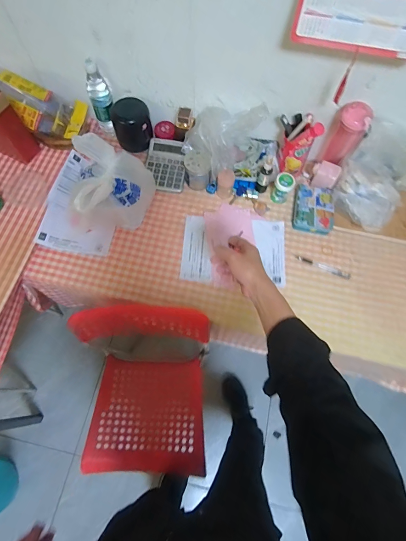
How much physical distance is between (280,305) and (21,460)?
57.55 inches

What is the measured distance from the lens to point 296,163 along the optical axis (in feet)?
2.959

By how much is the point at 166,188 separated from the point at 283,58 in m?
0.469

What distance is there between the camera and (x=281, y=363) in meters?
0.442

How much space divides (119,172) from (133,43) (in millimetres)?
341

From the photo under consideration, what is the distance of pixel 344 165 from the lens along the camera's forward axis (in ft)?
2.987

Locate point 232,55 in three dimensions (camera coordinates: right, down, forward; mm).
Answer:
(78, -576, 800)

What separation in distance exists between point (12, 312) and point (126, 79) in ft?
2.491

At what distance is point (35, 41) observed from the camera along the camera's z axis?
2.802 ft

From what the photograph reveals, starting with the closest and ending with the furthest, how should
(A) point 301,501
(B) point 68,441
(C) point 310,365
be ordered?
(A) point 301,501 < (C) point 310,365 < (B) point 68,441

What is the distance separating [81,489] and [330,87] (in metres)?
1.732

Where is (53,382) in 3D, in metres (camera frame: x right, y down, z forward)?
(-0.711, 0.534, 1.421)

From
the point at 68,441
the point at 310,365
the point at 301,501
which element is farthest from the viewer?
the point at 68,441

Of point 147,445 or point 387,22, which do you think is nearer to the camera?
point 387,22

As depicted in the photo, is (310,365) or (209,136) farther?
(209,136)

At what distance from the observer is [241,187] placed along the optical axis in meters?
0.958

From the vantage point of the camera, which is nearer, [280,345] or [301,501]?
[301,501]

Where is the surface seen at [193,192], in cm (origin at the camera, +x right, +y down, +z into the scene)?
(-3.1, -24.5, 94.1)

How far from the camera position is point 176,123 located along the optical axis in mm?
952

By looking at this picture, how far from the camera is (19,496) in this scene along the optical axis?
126.3cm

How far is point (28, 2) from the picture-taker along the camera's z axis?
29.80 inches

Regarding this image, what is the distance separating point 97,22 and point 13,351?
1.364 meters

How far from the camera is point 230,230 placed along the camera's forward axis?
90.0 cm
